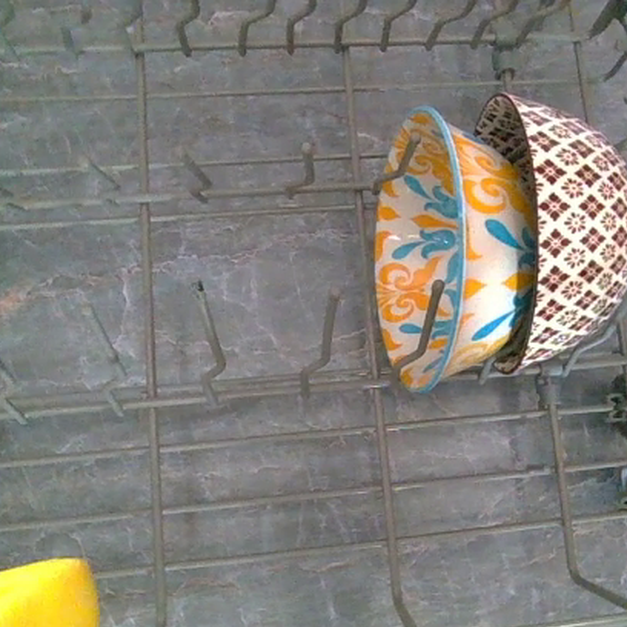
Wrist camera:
### Horizontally, is the orange-and-blue bowl @ (477, 234) on the left of the gripper?
no

### Is the dish rack @ (179, 414) to the right of the parallel jaws?
no

### Would a robot that picked up the dish rack @ (179, 414) and carried it to the brown-patterned bowl @ (578, 183) need to move it farther from the camera or closer to the camera?
closer

### If a person nudged the brown-patterned bowl @ (578, 183) into line with the gripper, toward which side of the image would they nudge it?
left

### Looking at this image, if the gripper moves 20 centimetres forward, will the fingertips stop short of the orange-and-blue bowl @ (477, 234)?
no

